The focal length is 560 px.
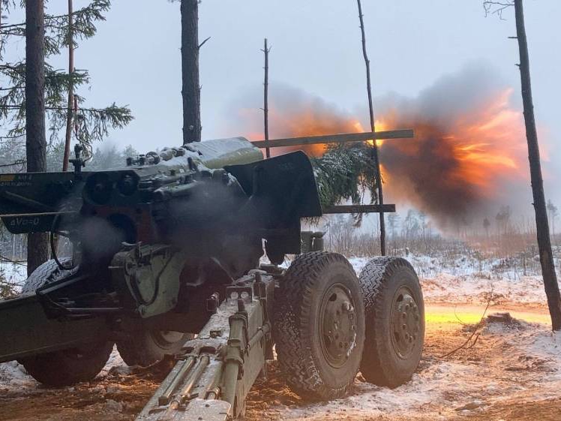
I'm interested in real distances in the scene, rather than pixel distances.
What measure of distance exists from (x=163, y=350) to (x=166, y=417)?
14.0 feet

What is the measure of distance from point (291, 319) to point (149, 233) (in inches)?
57.2

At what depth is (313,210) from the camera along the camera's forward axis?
16.9 feet

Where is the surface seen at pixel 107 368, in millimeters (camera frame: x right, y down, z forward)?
(-2221, 2033, 7113)

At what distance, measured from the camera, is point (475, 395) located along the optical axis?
17.6ft

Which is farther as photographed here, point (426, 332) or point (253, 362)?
point (426, 332)

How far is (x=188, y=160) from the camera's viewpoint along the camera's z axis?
5334 mm

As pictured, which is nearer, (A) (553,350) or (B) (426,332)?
(A) (553,350)

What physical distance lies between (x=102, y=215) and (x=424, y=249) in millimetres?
33491

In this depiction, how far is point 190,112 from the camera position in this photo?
10311 mm

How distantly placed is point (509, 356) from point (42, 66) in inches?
359

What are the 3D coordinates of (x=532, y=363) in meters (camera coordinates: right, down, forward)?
(3.15, 1.91, 6.98)

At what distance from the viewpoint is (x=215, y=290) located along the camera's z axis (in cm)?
547

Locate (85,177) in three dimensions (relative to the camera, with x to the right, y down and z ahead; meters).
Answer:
(-1.90, -0.32, 5.39)

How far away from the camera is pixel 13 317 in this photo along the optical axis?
5161mm

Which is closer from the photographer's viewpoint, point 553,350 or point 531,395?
point 531,395

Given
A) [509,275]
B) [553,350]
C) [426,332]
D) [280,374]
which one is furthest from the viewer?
[509,275]

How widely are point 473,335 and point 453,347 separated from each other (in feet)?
2.47

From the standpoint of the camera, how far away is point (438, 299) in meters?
15.1

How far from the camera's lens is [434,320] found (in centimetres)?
1118

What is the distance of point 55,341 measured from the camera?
544cm

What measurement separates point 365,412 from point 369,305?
1.41 m

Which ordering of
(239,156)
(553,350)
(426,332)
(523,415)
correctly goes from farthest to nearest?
(426,332) > (553,350) > (239,156) > (523,415)
